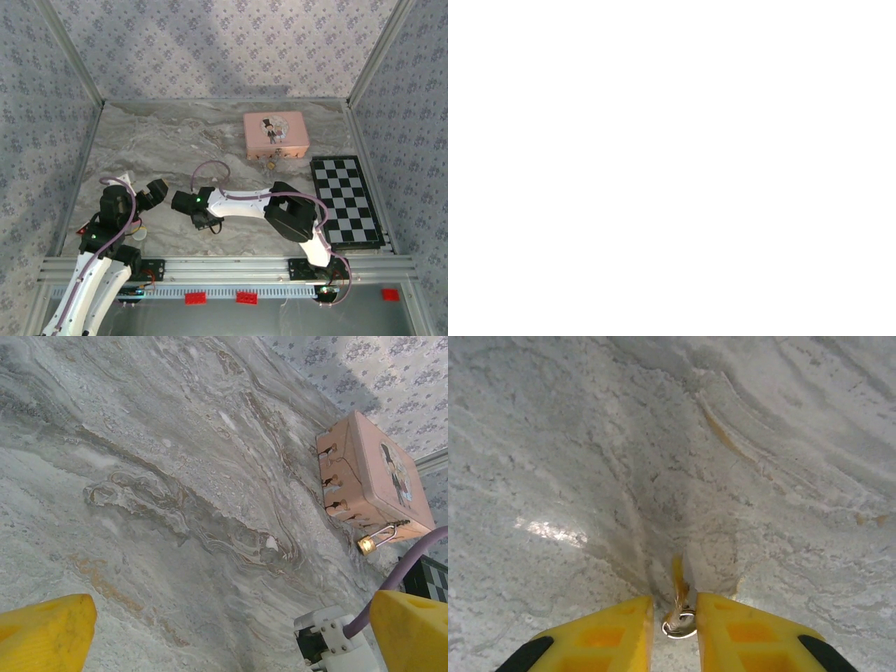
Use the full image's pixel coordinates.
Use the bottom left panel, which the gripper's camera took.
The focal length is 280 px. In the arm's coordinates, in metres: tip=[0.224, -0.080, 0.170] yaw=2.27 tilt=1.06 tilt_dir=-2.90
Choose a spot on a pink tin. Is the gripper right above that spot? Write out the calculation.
Pink tin: pixel (371, 472)
Spot straight below the gripper: (101, 623)
Error right in the image ≈ 0.332 m
Error up in the image ≈ 0.218 m
Image right, in the arm's axes = (cos(yaw), sin(yaw)) = (cos(2.27), sin(2.27)) = (-0.644, 0.765)
Image up, in the arm's axes = (-sin(yaw), cos(yaw)) = (-0.765, -0.644)
Move = error right × image right + error up × image up = 0.332 × (-0.644, 0.765) + 0.218 × (-0.765, -0.644) = (-0.381, 0.114) m
Target = tip + move = (0.224, -0.080) + (-0.381, 0.114) = (-0.157, 0.034) m
Distance to move = √((-0.381)² + 0.114²) = 0.398 m
Lined up (within 0.02 m)? 0.398 ≥ 0.02, so no
